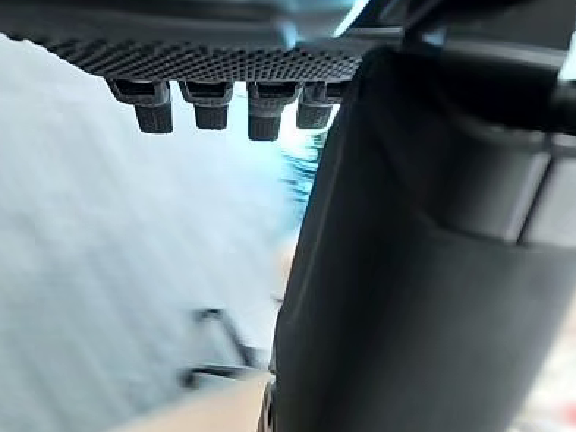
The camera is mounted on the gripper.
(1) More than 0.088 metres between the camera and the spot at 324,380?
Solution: no
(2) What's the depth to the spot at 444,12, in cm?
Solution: ~5.2 centimetres
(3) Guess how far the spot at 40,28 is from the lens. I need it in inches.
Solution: ~2.2 inches
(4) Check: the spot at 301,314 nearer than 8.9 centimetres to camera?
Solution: yes
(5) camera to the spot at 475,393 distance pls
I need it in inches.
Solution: ~2.3 inches
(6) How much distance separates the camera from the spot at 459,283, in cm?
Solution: ~5.2 centimetres
